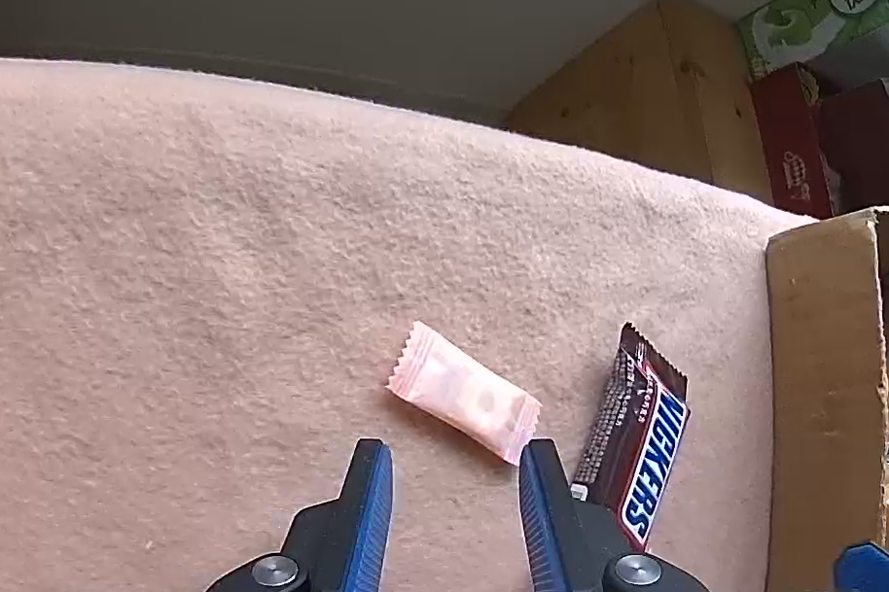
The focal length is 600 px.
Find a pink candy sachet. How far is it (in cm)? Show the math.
Location: (437, 378)
Opposite edges: (448, 422), (482, 365)
Span in pixels = sqrt((482 - 448)**2 + (422 - 365)**2) = 66 px
Actual span ~ 1.9 cm
Depth = focal length * actual span / span in pixels = 600 * 1.9 / 66 = 17.3 cm
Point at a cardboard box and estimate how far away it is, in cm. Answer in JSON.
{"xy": [874, 343], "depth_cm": 18.8}
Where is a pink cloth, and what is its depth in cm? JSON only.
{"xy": [31, 338], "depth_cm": 11.9}
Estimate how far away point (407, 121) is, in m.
0.179
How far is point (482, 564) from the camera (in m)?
0.165
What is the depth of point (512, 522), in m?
0.172
